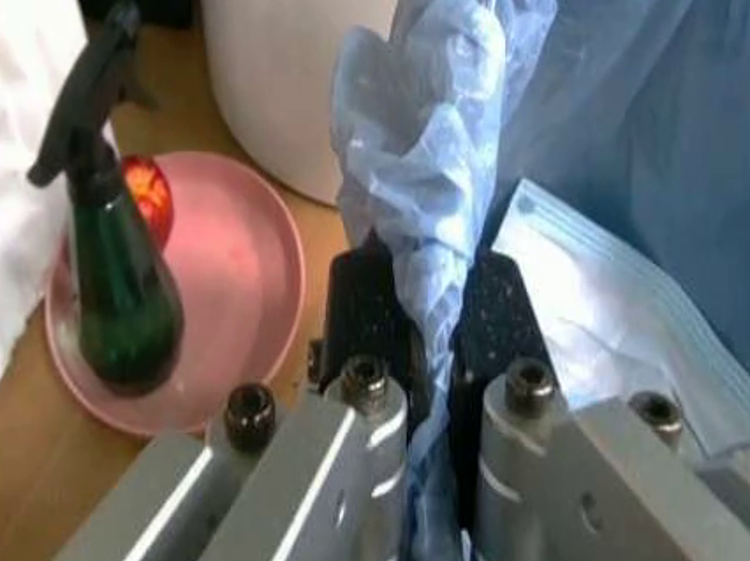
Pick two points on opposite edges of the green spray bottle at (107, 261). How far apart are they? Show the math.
True size ~ 21.3 cm
Opposite edges: (79, 56), (126, 393)
Apparent size = sqrt((126 - 79)**2 + (393 - 56)**2) = 340 px
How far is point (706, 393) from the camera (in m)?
0.23
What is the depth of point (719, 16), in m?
0.19
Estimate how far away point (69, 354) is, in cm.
44.1
